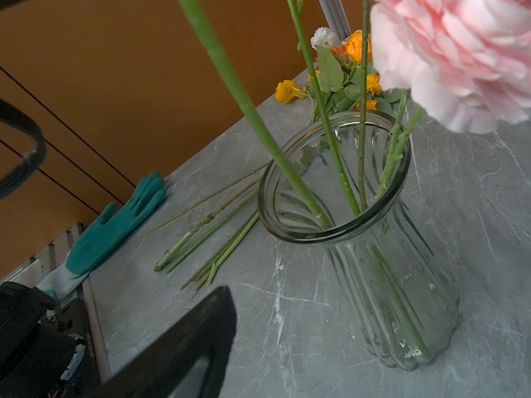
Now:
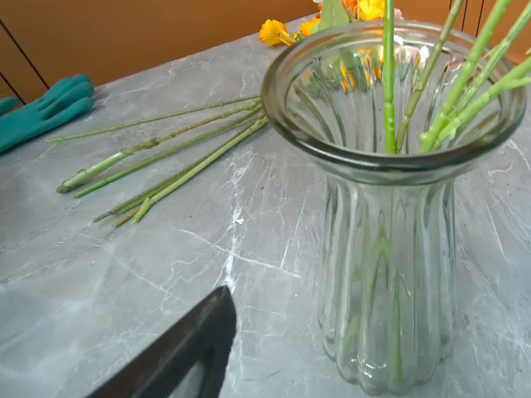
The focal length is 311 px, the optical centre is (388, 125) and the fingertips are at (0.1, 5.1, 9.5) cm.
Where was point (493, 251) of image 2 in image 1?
[484, 253]
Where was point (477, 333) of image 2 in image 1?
[470, 328]
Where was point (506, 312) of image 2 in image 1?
[495, 305]
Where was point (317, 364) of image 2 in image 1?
[347, 372]
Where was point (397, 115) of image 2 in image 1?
[350, 178]
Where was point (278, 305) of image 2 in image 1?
[315, 331]
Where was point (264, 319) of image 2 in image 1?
[306, 343]
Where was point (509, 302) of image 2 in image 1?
[497, 296]
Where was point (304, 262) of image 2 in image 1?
[331, 292]
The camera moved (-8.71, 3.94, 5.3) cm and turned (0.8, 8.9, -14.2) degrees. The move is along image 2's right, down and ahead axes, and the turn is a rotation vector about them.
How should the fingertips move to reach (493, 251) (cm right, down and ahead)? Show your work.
Same point in image 1: (484, 253)
Lens distortion: small
With the camera's turn undone = (484, 253) rotated by (-0.8, -8.9, 14.2) degrees = (400, 268)
Shift in x = 400 - 493 = -93 px
Pixels from centre = 400 - 388 = 12 px
Depth = (focal length × move right - pixels from centre × move ahead) / shift = (311 × (-8.71) - 12 × 5.3) / (-93) = (-2708.81 - 63.6) / (-93) = -2772.41 / (-93) = 29.8 cm
Right of the camera ≈ 10.1 cm
Down from the camera ≈ 11.3 cm
From the fingertips = (right, down, depth) - fingertips = (10.1, 11.3, 29.8) - (0.1, 5.1, 9.5) = (10.0, 6.2, 20.3) cm
Between the fingers? no
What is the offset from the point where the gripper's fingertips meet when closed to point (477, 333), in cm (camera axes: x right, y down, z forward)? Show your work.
Same point in image 1: (470, 328)
Lens distortion: small
With the camera's turn undone = (470, 328) rotated by (-0.8, -8.9, 14.2) degrees = (369, 339)
Shift in x = 369 - 477 = -108 px
Pixels from centre = 369 - 388 = -19 px
Depth = (focal length × move right - pixels from centre × move ahead) / shift = (311 × (-8.71) - (-19) × 5.3) / (-108) = (-2708.81 - (-100.7)) / (-108) = -2608.11 / (-108) = 24.1 cm
Right of the camera ≈ 6.9 cm
Down from the camera ≈ 15.0 cm
From the fingertips = (right, down, depth) - fingertips = (6.9, 15.0, 24.1) - (0.1, 5.1, 9.5) = (6.8, 9.9, 14.6) cm
Between the fingers? no
